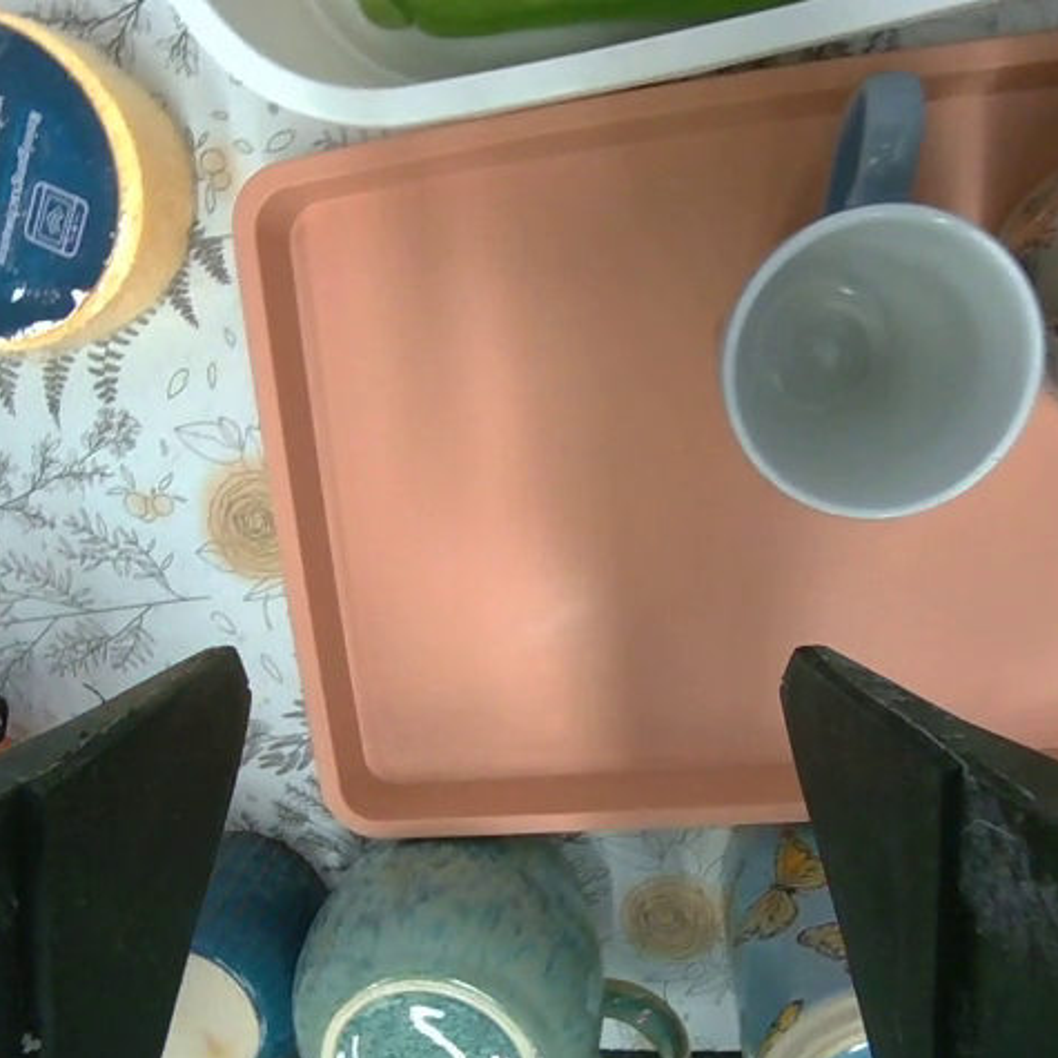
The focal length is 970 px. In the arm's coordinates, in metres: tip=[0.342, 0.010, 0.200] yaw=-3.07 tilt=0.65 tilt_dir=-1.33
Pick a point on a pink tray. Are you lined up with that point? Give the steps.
Pink tray: at (566, 584)
Spot straight below the gripper: (588, 480)
Error right in the image ≈ -0.008 m
Error up in the image ≈ -0.037 m
Image right, in the arm's axes = (cos(yaw), sin(yaw)) = (cos(-3.07), sin(-3.07)) = (-0.997, -0.072)
Image up, in the arm's axes = (-sin(yaw), cos(yaw)) = (0.072, -0.997)
Move = error right × image right + error up × image up = -0.008 × (-0.997, -0.072) + (-0.037) × (0.072, -0.997) = (0.005, 0.037) m
New position = tip + move = (0.342, 0.010) + (0.005, 0.037) = (0.347, 0.047) m
Distance to move = √(0.005² + 0.037²) = 0.037 m
Lined up (within 0.02 m)? 0.037 ≥ 0.02, so no
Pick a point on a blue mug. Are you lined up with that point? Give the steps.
Blue mug: at (243, 923)
Spot straight below the gripper: (588, 480)
Error right in the image ≈ -0.122 m
Error up in the image ≈ -0.159 m
Image right, in the arm's axes = (cos(yaw), sin(yaw)) = (cos(-3.07), sin(-3.07)) = (-0.997, -0.072)
Image up, in the arm's axes = (-sin(yaw), cos(yaw)) = (0.072, -0.997)
Move = error right × image right + error up × image up = -0.122 × (-0.997, -0.072) + (-0.159) × (0.072, -0.997) = (0.110, 0.167) m
New position = tip + move = (0.342, 0.010) + (0.110, 0.167) = (0.452, 0.177) m
Distance to move = √(0.110² + 0.167²) = 0.200 m
Lined up (within 0.02 m)? 0.200 ≥ 0.02, so no
